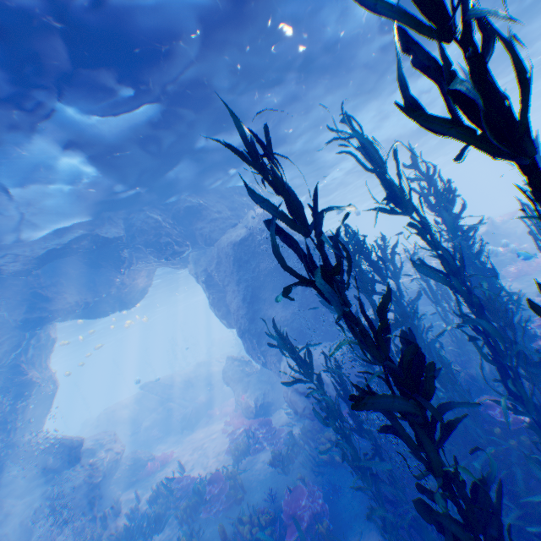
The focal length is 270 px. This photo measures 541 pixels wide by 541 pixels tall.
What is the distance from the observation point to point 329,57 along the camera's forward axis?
9.77m

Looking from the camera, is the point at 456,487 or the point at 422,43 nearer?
the point at 456,487

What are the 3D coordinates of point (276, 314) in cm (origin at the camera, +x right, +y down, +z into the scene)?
(32, 221, 1346)

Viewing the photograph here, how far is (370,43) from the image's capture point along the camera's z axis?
33.2 ft

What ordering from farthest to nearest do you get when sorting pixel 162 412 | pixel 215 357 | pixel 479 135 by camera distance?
pixel 215 357, pixel 162 412, pixel 479 135

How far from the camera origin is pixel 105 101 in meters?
7.23

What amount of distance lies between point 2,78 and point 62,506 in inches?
623

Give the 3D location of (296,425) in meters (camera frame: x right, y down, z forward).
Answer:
(1.21, 7.29, 12.71)

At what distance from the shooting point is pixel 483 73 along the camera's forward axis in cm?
155

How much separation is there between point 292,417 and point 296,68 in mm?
14653

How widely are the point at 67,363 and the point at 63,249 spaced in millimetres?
71174

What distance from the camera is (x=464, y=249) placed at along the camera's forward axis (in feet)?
24.5

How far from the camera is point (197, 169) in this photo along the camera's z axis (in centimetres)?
1250

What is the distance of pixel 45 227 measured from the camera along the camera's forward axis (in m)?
11.1

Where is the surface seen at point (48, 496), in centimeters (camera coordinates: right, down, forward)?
(-967, 985, 1179)

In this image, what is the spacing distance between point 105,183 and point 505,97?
11813 mm

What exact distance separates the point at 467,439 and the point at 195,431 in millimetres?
19152

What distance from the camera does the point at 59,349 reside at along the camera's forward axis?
40.7 m

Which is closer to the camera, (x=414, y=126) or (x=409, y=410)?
(x=409, y=410)

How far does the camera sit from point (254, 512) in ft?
27.2

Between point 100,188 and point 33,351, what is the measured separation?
428 inches

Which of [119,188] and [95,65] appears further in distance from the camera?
[119,188]

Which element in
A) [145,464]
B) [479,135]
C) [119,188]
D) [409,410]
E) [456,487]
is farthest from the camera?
[145,464]
